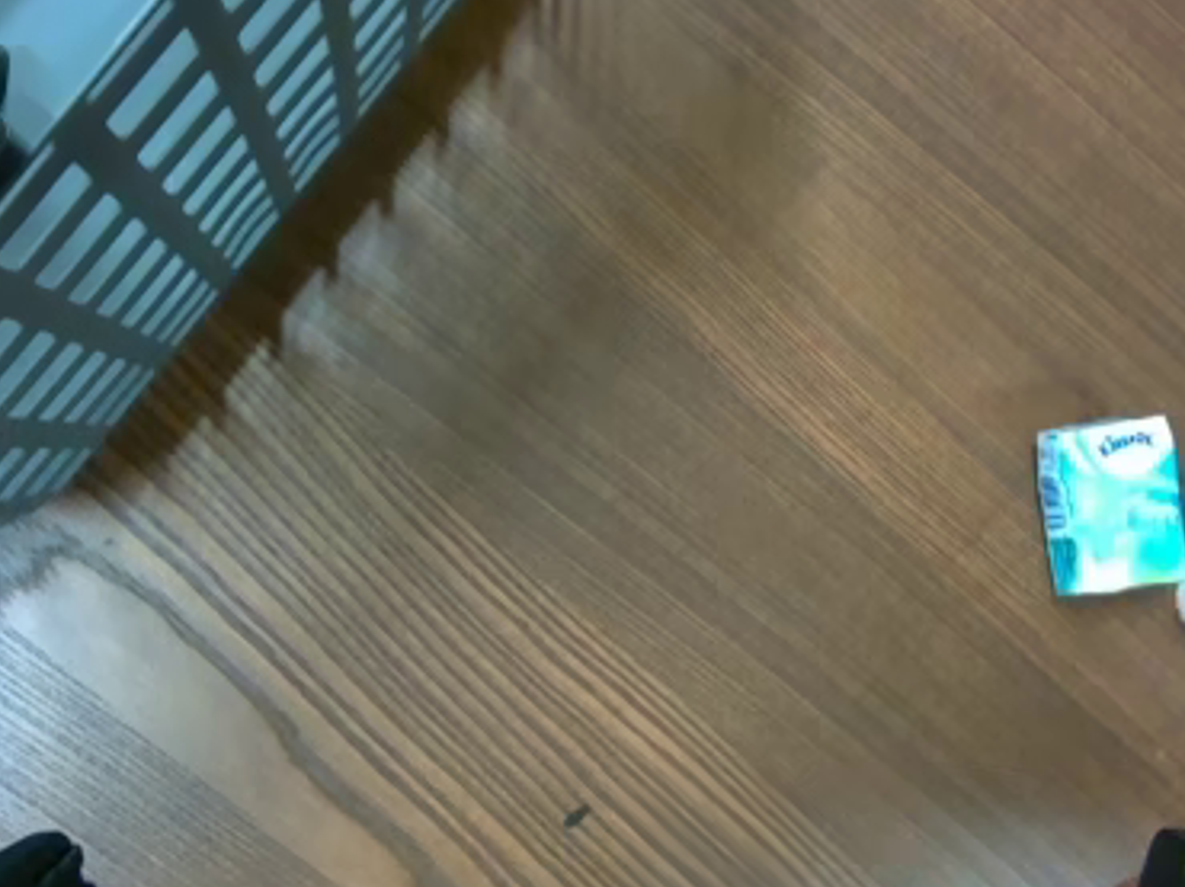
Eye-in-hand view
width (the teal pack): 5.5 cm
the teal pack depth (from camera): 43.8 cm
